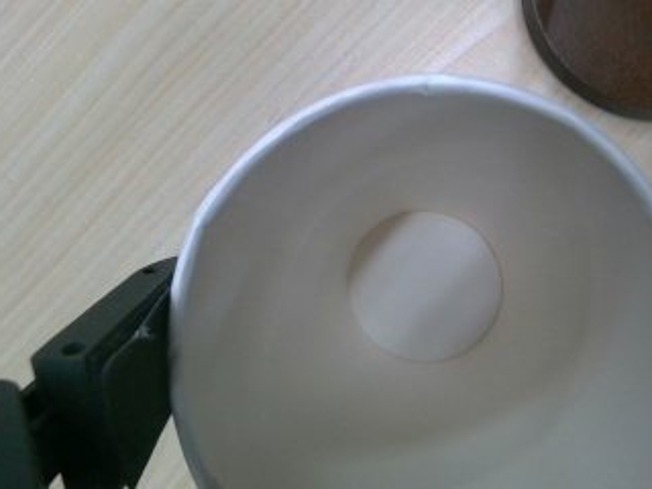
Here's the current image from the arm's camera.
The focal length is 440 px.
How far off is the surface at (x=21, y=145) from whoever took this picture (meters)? 0.206
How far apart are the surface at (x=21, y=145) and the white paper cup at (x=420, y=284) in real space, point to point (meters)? 0.186
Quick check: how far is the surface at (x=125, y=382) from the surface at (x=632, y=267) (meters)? 0.078
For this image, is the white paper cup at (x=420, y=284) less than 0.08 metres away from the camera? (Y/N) N
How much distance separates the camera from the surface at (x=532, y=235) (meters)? 0.100
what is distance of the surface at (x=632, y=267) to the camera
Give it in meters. 0.067
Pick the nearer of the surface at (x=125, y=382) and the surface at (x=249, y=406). surface at (x=125, y=382)
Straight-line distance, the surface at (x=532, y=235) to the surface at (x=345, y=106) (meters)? 0.057
